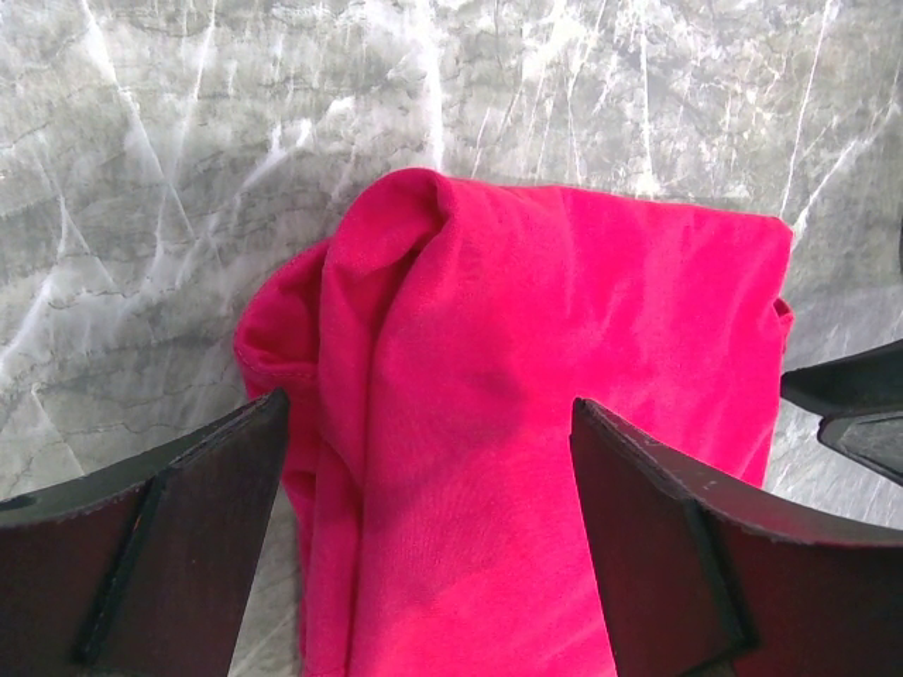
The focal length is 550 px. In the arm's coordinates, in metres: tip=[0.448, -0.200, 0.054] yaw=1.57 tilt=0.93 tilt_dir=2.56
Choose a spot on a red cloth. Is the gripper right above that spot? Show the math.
Red cloth: pixel (433, 339)
Where the gripper would land: (422, 405)
Gap right in the image ≈ 0.003 m
Gap up in the image ≈ 0.019 m
Image right, in the arm's axes = (cos(yaw), sin(yaw)) = (cos(1.57), sin(1.57)) = (0.001, 1.000)
Image up, in the arm's axes = (-sin(yaw), cos(yaw)) = (-1.000, 0.001)
Move = gap right × image right + gap up × image up = 0.003 × (0.001, 1.000) + 0.019 × (-1.000, 0.001) = (-0.019, 0.003) m
Target = tip + move = (0.448, -0.200) + (-0.019, 0.003) = (0.429, -0.197) m
Length of the move = √((-0.019)² + 0.003²) = 0.019 m
Lined up (within 0.02 m)? 0.019 < 0.02, so yes
